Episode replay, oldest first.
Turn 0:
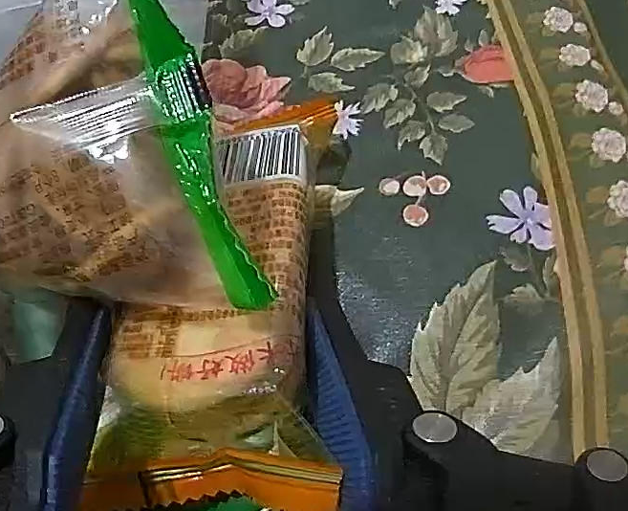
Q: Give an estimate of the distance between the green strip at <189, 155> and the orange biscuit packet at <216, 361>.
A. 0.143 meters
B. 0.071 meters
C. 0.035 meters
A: C.
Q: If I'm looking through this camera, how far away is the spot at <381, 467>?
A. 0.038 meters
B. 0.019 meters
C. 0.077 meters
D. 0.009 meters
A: C.
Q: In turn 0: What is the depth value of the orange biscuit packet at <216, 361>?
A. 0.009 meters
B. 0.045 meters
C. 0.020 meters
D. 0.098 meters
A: D.
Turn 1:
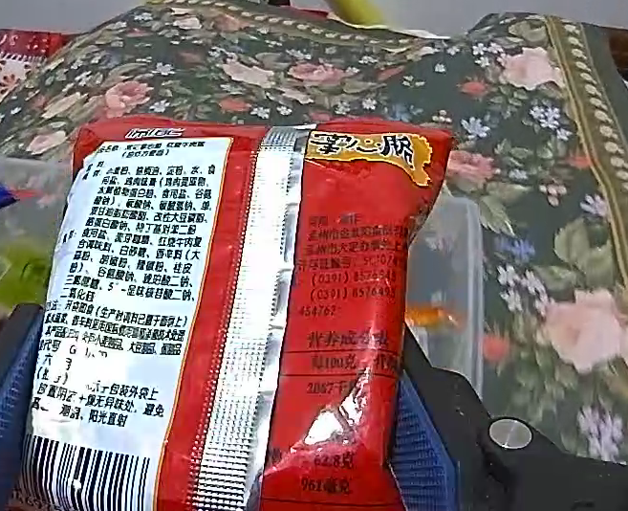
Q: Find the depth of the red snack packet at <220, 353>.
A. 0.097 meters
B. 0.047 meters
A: A.
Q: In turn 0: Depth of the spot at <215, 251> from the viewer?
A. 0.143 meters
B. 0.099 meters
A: B.
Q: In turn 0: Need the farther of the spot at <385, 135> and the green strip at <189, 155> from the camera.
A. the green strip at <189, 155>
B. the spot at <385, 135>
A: B.
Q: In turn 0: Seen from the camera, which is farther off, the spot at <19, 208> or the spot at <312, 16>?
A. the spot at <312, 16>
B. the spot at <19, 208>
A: A.
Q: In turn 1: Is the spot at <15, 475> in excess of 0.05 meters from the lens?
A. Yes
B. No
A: A.
